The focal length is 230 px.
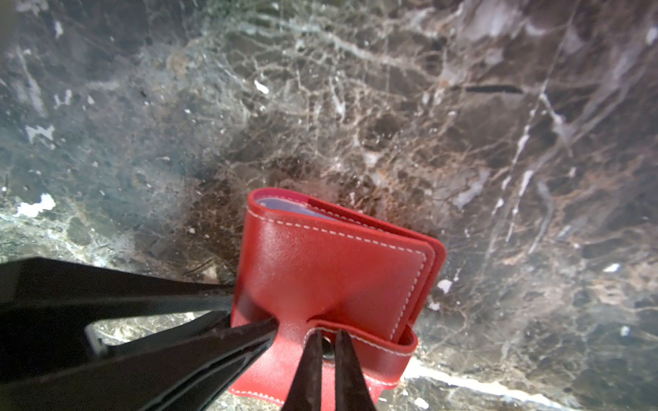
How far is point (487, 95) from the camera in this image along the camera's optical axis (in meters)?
0.076

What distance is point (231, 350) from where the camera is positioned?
8.1cm

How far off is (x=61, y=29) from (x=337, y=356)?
0.547 ft

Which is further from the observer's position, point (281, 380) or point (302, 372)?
point (281, 380)

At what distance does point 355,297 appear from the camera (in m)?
0.086

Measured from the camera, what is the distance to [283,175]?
0.098 meters

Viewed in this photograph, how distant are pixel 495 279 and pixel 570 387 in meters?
0.060

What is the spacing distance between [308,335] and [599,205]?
4.43 inches

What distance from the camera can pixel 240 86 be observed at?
0.297 ft

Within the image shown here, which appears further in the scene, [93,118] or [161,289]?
[93,118]

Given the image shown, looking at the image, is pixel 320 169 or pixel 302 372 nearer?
pixel 302 372

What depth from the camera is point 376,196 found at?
92 millimetres

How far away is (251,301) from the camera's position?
95mm

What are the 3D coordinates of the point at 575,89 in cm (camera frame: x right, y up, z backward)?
(7.7, 3.6, -7.1)

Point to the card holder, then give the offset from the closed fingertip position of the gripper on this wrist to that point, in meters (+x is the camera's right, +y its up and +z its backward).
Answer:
[331, 263], offset (0.003, 0.034, 0.011)

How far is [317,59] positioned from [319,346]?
9.5 centimetres

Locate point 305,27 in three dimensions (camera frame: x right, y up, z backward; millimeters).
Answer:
(-8, 61, -80)

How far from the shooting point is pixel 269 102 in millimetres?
90
